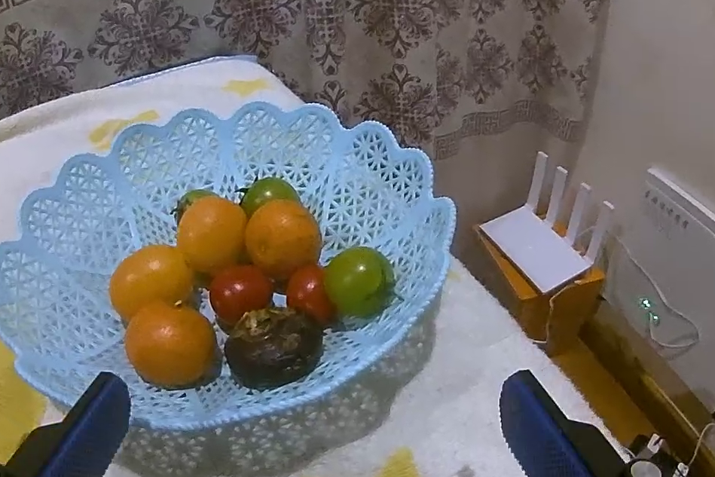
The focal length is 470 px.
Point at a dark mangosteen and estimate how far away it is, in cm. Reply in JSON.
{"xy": [273, 346], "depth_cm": 17.5}
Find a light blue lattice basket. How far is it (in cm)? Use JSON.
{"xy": [75, 236], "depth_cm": 23.2}
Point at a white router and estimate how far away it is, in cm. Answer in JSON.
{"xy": [542, 259], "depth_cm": 84.3}
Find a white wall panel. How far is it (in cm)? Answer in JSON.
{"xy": [708, 282], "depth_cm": 60.3}
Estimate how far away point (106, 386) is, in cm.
10.0
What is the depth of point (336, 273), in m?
0.193
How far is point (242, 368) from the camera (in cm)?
17.9
